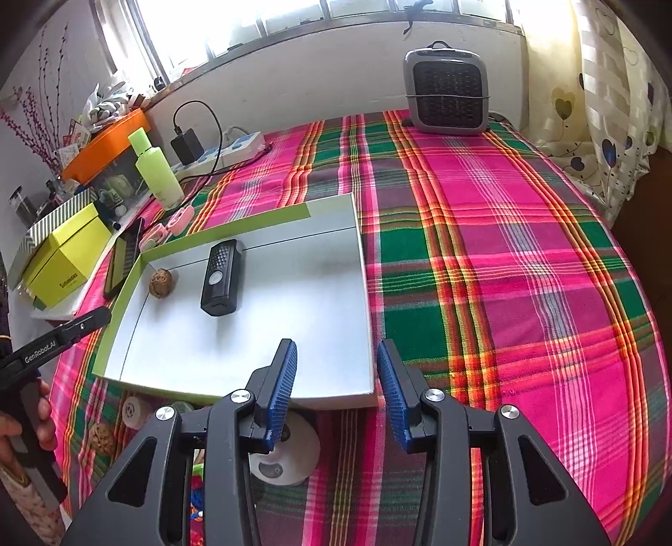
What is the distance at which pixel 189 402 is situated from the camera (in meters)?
0.139

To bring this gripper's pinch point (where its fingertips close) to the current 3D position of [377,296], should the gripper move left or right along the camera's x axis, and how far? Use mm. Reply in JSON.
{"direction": "right", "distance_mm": 28}

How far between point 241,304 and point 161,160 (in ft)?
1.026

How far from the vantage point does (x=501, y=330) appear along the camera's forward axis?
0.134m

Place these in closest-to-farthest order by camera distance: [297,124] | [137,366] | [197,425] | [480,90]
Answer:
[197,425]
[137,366]
[480,90]
[297,124]

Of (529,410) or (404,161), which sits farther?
(404,161)

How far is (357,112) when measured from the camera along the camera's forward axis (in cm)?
48.2

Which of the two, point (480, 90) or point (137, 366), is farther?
point (480, 90)

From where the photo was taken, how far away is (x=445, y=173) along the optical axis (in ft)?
0.792

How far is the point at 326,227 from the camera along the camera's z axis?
8.46 inches

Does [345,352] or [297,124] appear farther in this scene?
[297,124]

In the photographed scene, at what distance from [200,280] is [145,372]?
10.3cm

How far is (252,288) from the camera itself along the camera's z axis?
20.0 cm

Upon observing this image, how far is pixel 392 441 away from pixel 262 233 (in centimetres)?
19.0

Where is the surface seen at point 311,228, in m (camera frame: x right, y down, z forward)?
(-0.019, -0.046, 0.216)

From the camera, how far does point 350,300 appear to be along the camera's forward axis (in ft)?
0.566

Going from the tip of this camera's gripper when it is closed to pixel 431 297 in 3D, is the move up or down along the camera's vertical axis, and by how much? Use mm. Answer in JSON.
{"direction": "up", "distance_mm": 26}

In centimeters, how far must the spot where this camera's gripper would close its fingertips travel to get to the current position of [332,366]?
2.3

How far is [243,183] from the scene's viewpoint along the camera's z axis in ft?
1.041

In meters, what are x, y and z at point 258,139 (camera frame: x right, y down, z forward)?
(-0.136, -0.259, 0.404)

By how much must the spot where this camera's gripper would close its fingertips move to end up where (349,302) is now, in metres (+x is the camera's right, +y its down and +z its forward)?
(0.009, -0.023, 0.043)

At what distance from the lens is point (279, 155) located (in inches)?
14.46

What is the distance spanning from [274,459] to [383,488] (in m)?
0.058

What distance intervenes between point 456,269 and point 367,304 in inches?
2.81

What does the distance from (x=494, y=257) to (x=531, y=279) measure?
3.4cm

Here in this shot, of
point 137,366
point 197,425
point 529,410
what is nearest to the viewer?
point 197,425

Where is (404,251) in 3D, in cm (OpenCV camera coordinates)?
(5.4, -2.3, 19.0)
